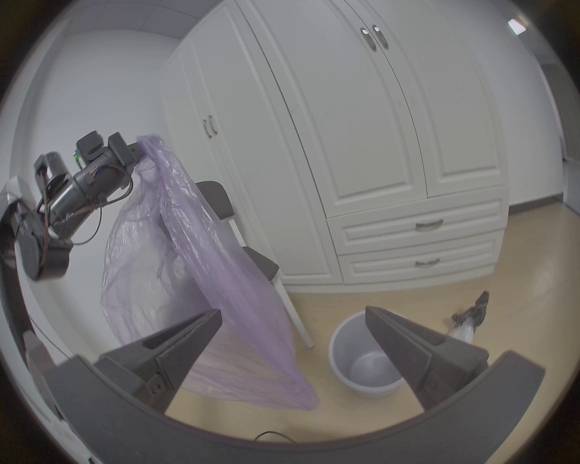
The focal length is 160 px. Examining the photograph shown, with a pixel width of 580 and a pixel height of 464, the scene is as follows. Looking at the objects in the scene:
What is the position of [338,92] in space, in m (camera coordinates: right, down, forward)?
(0.166, -0.473, 0.407)

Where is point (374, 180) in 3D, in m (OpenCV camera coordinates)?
(0.303, -0.186, 0.499)

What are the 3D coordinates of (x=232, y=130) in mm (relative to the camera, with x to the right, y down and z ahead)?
(-263, -467, 616)

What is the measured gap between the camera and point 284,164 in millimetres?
606

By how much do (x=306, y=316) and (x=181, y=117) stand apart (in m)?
1.342

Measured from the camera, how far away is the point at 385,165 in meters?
0.460

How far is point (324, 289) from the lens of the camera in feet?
2.758

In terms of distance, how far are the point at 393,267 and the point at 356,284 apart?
0.683ft

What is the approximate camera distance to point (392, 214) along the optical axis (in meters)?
0.520

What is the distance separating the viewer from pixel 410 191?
1.508ft

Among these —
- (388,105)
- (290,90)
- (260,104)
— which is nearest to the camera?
(388,105)

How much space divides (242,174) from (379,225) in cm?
64.2

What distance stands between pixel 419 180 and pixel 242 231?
86.1 cm

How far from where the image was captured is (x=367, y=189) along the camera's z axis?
0.525 metres

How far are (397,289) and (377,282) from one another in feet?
0.378

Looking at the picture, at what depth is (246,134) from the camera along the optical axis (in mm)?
603

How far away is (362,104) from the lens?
398 millimetres

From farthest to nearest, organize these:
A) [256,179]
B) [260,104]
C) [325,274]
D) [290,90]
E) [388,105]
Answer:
[325,274], [256,179], [260,104], [290,90], [388,105]

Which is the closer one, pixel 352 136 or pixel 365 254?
pixel 352 136

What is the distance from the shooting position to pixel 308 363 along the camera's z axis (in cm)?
51.0

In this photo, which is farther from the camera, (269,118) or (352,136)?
(269,118)

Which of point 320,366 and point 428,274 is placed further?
point 428,274

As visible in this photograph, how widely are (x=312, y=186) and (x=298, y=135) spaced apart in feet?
0.674
